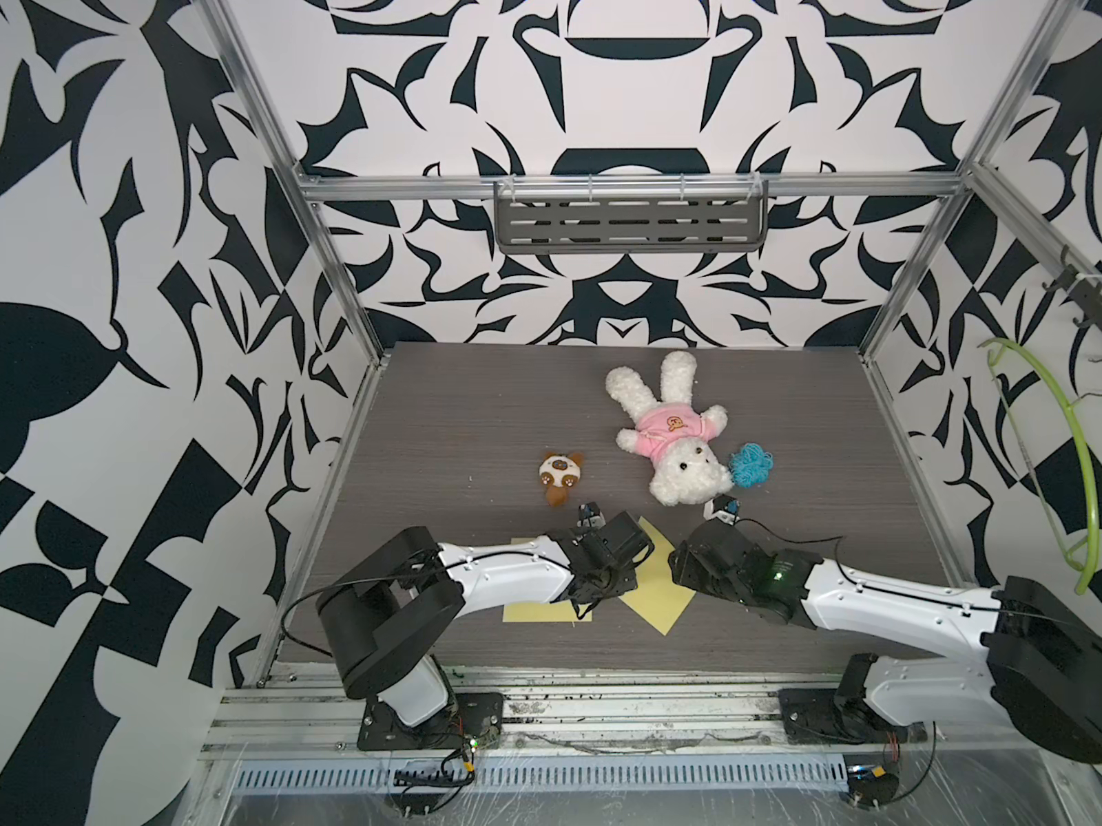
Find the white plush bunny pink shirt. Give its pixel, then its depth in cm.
(679, 440), 95.2 cm
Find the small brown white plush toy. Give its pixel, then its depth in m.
(558, 472), 0.983 m
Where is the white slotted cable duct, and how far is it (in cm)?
(813, 768), 72.1 cm
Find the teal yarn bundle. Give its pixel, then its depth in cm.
(750, 466), 99.8 cm
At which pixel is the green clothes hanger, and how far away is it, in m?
(994, 374), 0.867 m
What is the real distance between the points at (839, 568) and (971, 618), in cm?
13.1
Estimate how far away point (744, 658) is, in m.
0.82
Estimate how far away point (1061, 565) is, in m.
0.70
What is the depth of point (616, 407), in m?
1.05
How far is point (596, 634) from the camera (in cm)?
83.4
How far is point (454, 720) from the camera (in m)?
0.74
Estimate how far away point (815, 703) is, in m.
0.76
